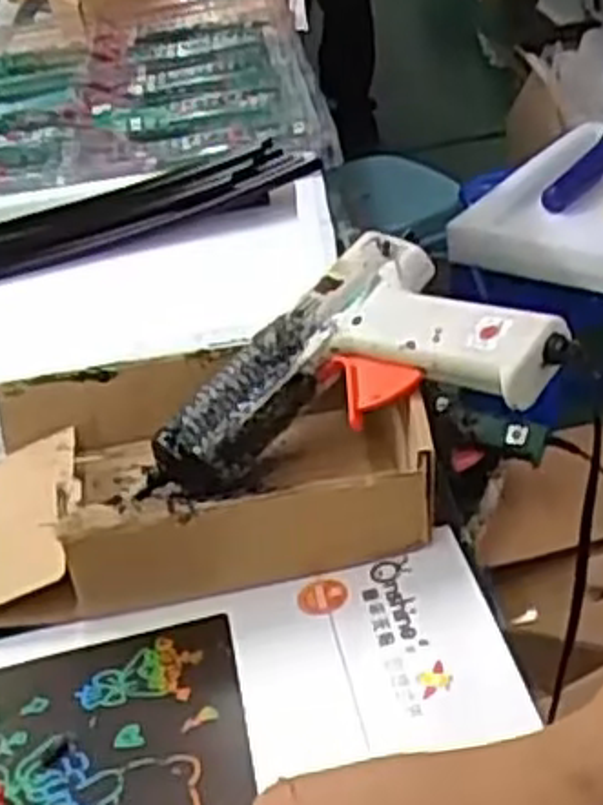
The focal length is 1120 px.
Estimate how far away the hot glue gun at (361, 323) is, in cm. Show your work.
Edge pixels: (152, 445), (570, 328)
Actual span ≈ 22.0 cm
Span in pixels = √((570 − 152)² + (445 − 328)²) = 434 px
Distance from the camera = focal length × actual span / span in pixels = 1120 × 22.0 / 434 = 56.8 cm
